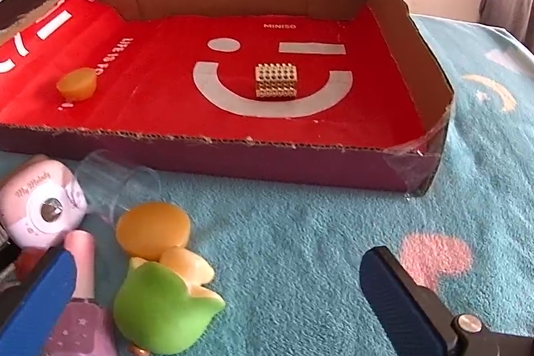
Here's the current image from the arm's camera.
<question>To centre the green toy at (161, 316), which direction would be productive to pan, left or right?</question>
<answer>Left</answer>
<question>Which way should I push the green toy at (161, 316) to get it closer to the pink nail polish bottle at (80, 317): right or left, from the camera's view?</question>
<answer>Left</answer>
<question>Which wording, closer to or farther from, turns 'the green toy at (161, 316) is ___ the lens than the gold cube at (275, 80)' into an incorrect statement?</question>
<answer>Farther from</answer>
<question>When pixel columns are numbered from the right, which object has the smaller column index, the pink nail polish bottle at (80, 317) or the gold cube at (275, 80)?</question>
<answer>The gold cube</answer>
